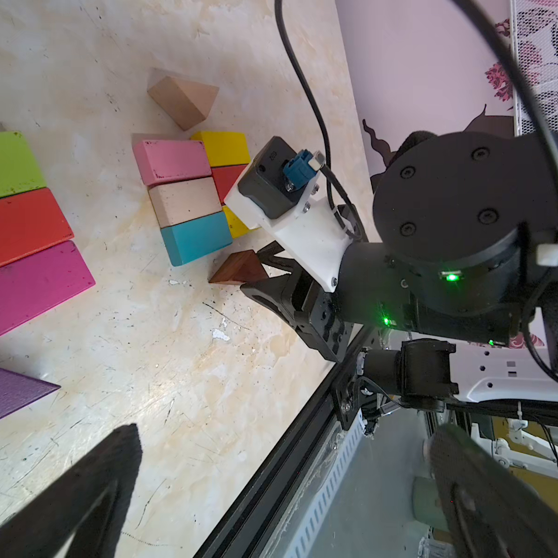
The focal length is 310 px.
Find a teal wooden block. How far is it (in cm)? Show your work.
Pixel: (196, 237)
Opposite edges: (192, 220), (202, 255)
Size in pixels = √((202 - 192)² + (255 - 220)²) = 36 px
Physical size ≈ 2.9 cm
Distance from the camera = focal length · physical size / size in pixels = 310 · 2.9 / 36 = 25.0 cm
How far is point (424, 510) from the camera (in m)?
0.67
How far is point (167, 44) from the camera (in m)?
0.27
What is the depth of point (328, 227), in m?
0.20
